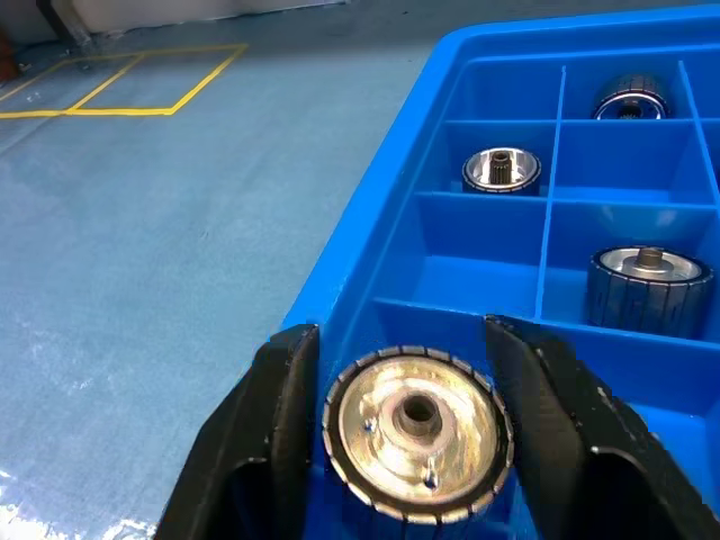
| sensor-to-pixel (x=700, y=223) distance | 156mm |
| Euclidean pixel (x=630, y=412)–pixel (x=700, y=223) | 124mm |
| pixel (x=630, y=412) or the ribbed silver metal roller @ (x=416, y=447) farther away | the ribbed silver metal roller @ (x=416, y=447) |
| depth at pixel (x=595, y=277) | 162mm |
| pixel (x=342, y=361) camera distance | 127mm |
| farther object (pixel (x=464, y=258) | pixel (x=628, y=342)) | pixel (x=464, y=258) |
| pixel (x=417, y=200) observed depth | 184mm |
